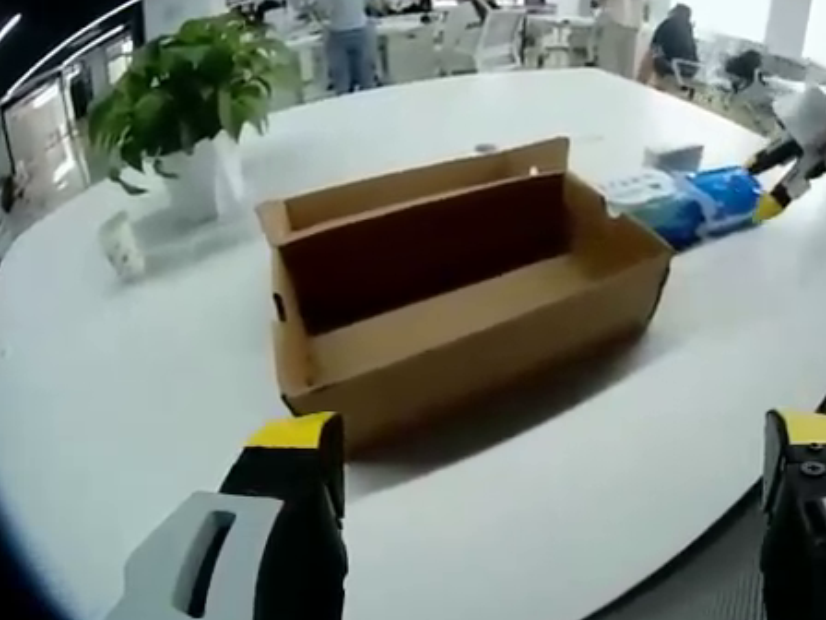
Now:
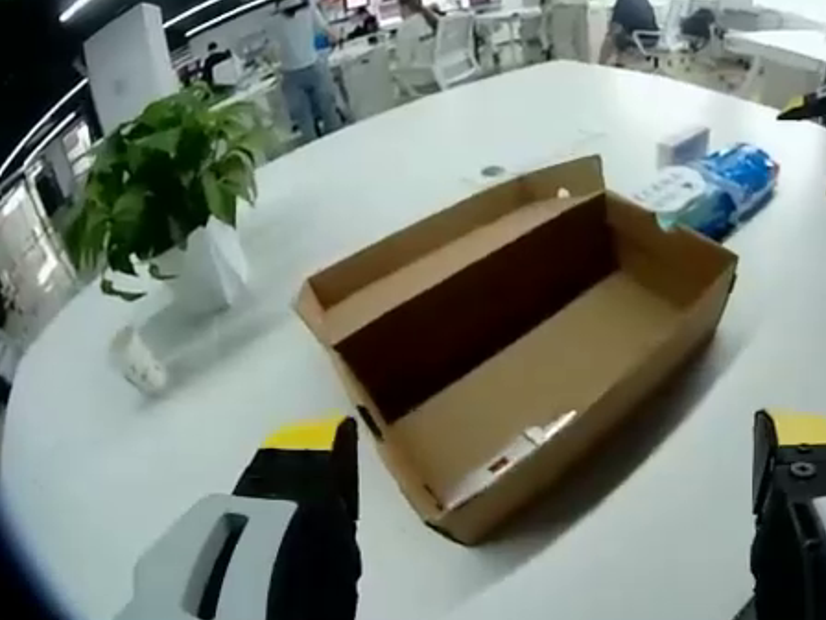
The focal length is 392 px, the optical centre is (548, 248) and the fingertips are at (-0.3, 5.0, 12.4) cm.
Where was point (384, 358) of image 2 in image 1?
[322, 271]
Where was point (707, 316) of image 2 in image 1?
[629, 301]
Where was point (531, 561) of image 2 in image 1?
[399, 488]
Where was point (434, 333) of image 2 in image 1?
[372, 259]
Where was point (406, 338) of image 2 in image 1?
[345, 257]
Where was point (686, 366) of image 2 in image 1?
[607, 346]
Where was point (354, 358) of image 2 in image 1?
[292, 261]
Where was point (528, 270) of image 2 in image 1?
[474, 226]
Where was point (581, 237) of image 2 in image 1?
[536, 211]
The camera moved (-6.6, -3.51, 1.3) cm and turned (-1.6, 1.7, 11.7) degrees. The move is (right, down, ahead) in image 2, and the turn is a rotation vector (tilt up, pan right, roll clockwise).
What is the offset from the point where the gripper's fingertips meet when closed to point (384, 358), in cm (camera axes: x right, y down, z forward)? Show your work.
Same point in image 1: (322, 271)
Lens distortion: too large to triangulate
Depth: about 28.1 cm
Right of the camera: about -12.9 cm
Down from the camera: about 8.7 cm
Offset = (right, down, depth) - fingertips = (-12.9, 8.7, 28.1) - (-0.3, 5.0, 12.4) = (-12.6, 3.7, 15.7) cm
Between the fingers? no
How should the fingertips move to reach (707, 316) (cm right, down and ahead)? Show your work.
Same point in image 1: (629, 301)
Lens distortion: too large to triangulate
Depth: about 29.2 cm
Right of the camera: about 12.7 cm
Down from the camera: about 5.4 cm
Offset = (right, down, depth) - fingertips = (12.7, 5.4, 29.2) - (-0.3, 5.0, 12.4) = (13.0, 0.4, 16.8) cm
Between the fingers? no
